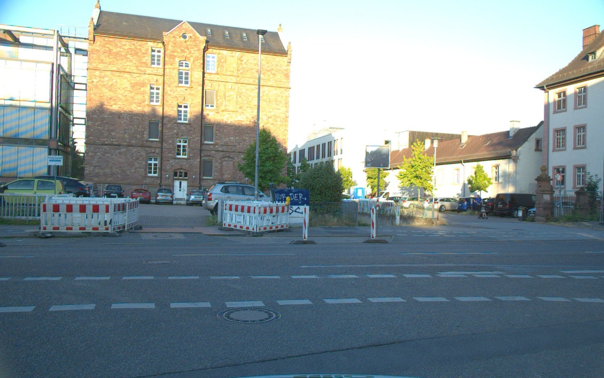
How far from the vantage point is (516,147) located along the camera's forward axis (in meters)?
51.7

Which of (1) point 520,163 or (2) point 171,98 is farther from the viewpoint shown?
(2) point 171,98

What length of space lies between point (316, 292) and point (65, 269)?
448cm

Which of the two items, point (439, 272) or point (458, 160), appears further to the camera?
point (458, 160)

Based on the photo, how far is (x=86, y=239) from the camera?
15784 mm

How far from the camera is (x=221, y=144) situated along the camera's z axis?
58592 millimetres

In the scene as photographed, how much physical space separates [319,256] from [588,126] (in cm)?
3977

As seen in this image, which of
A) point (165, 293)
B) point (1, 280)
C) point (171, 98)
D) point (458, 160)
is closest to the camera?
point (165, 293)

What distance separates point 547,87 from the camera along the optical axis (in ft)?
155

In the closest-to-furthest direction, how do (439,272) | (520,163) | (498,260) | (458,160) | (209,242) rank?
(439,272), (498,260), (209,242), (520,163), (458,160)

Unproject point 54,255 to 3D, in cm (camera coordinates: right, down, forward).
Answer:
(-568, 149, 1144)

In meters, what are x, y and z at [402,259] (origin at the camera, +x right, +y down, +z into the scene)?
(2.23, 1.62, 11.82)

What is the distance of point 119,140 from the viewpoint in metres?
55.5

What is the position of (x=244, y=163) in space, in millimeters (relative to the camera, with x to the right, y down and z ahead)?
(-6607, -2210, 54001)

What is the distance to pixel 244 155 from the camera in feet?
195

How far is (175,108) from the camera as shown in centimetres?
5658

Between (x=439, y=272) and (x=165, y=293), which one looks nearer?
(x=165, y=293)

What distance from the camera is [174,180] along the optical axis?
186 feet

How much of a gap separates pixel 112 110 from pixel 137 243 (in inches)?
1729

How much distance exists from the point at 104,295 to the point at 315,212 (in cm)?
1906

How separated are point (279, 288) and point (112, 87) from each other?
53354 mm

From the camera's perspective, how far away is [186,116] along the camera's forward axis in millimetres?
65616

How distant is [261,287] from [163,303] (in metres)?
1.61
